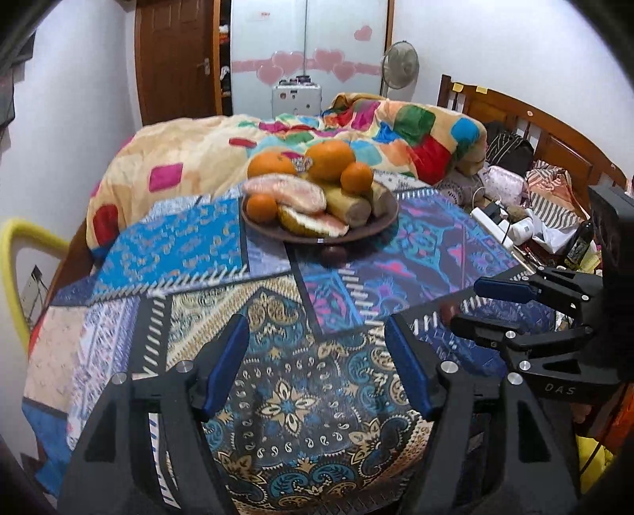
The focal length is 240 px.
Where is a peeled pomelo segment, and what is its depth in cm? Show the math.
Location: (322, 224)
Endpoints: (278, 218), (348, 230)
Size in the image = √((348 − 278)² + (230 − 218)²) = 71 px
True size ≈ 7.5 cm
Depth = focal length × true size / size in the image = 240 × 7.5 / 71 = 25.4 cm
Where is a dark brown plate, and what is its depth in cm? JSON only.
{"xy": [375, 226], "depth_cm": 25.7}
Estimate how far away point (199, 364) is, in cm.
7.4
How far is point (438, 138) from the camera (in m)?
0.60
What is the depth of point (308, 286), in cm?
21.3
